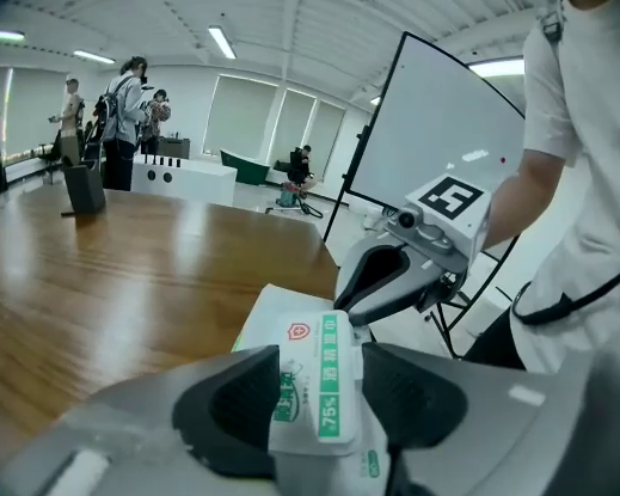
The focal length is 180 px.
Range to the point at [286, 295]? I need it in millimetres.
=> 173 millimetres
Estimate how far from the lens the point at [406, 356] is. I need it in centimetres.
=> 6.3 centimetres
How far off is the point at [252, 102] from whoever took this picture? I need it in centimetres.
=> 353.0 centimetres
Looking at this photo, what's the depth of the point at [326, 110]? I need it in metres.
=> 3.862 metres
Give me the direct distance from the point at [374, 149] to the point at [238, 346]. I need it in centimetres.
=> 90.3 centimetres
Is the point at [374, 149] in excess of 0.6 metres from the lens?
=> yes
